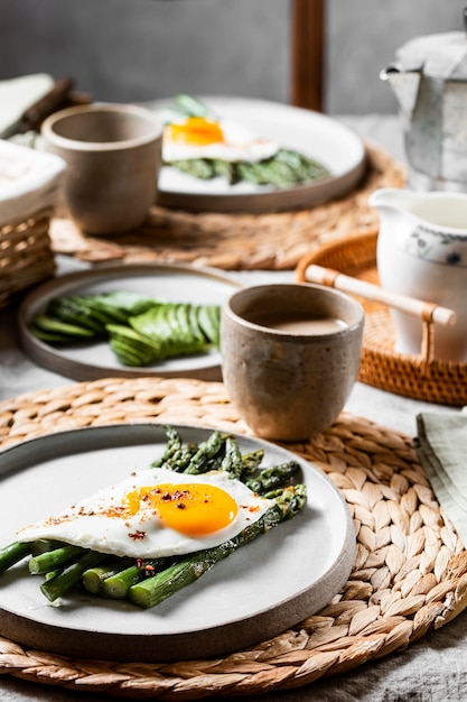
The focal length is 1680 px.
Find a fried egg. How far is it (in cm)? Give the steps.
Pixel: (156, 515)
Opposite edges: (17, 533), (270, 501)
Span in the image = sqrt((270 - 17)**2 + (533 - 501)**2) = 255 px
True span ~ 14.3 cm
Depth = focal length * true span / span in the image = 1680 * 14.3 / 255 = 94.2 cm
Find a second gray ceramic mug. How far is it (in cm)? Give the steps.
Pixel: (290, 357)
Opposite edges: (279, 440), (299, 284)
Span in the image = sqrt((299 - 279)**2 + (440 - 284)**2) = 157 px
True span ~ 9.9 cm
Depth = focal length * true span / span in the image = 1680 * 9.9 / 157 = 105.9 cm
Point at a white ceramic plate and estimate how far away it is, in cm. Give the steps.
Pixel: (137, 284)
Opposite edges: (20, 335), (237, 288)
Span in the image = sqrt((237 - 20)**2 + (335 - 288)**2) = 222 px
True span ~ 17.2 cm
Depth = focal length * true span / span in the image = 1680 * 17.2 / 222 = 130.2 cm
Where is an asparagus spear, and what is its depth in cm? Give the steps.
Pixel: (213, 555)
Opposite edges: (134, 602), (305, 495)
Span in the image = sqrt((305 - 134)**2 + (602 - 495)**2) = 202 px
True span ~ 11.1 cm
Depth = focal length * true span / span in the image = 1680 * 11.1 / 202 = 92.3 cm
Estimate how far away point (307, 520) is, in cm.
98.2
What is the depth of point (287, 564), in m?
0.947
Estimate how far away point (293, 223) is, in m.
1.425
